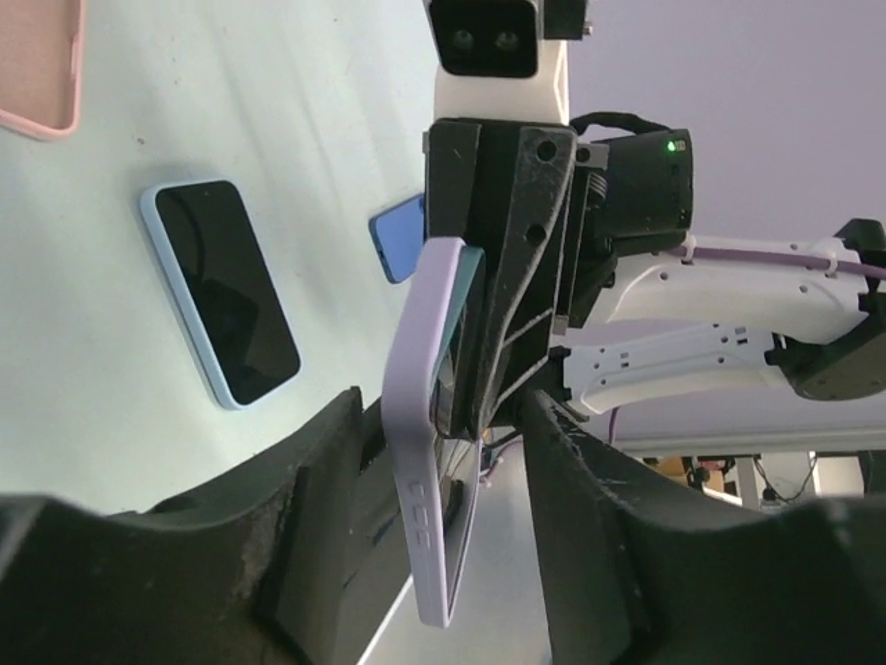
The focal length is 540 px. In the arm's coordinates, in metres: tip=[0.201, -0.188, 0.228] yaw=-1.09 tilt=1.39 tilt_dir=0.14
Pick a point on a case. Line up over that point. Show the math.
Case: at (416, 457)
Spot straight below the gripper: (30, 448)
Error right in the picture ≈ -0.009 m, ignoring height (the point only appears right of the landing spot because of the viewpoint)
Error up in the picture ≈ -0.015 m
Picture right, in the arm's axes = (cos(yaw), sin(yaw)) = (cos(-1.09), sin(-1.09)) = (0.462, -0.887)
Picture up, in the arm's axes = (-sin(yaw), cos(yaw)) = (0.887, 0.462)
Move = error right * picture right + error up * picture up = -0.009 * (0.462, -0.887) + (-0.015) * (0.887, 0.462) = (-0.017, 0.001) m
New position = tip + move = (0.201, -0.188) + (-0.017, 0.001) = (0.184, -0.187) m
Distance to move = sqrt((-0.017)^2 + 0.001^2) = 0.017 m
Lined up before the move (within 0.02 m)? 0.017 < 0.02, so yes
